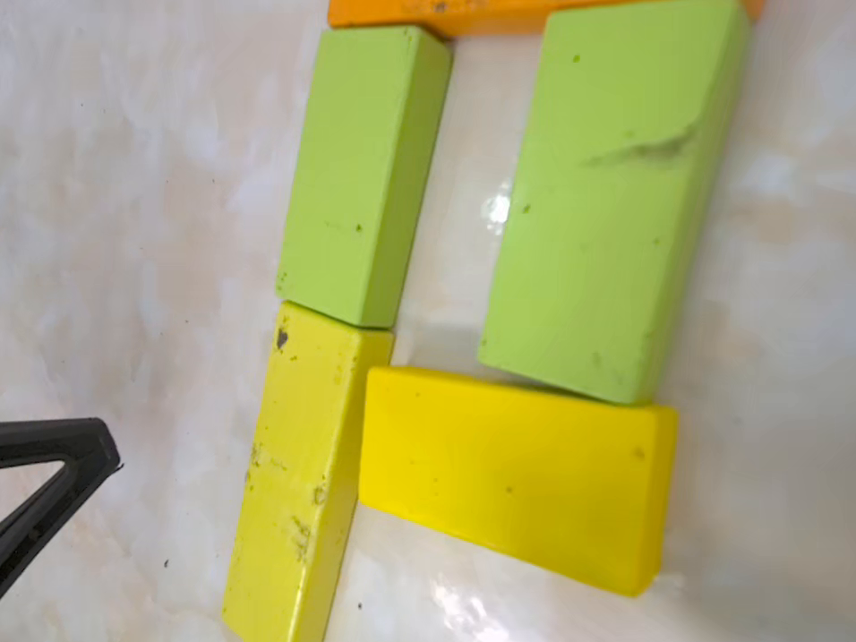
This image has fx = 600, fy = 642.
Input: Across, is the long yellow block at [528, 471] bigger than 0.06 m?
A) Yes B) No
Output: B
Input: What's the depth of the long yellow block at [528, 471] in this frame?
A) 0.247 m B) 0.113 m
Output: B
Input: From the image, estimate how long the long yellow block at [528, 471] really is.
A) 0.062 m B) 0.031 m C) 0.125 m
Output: A
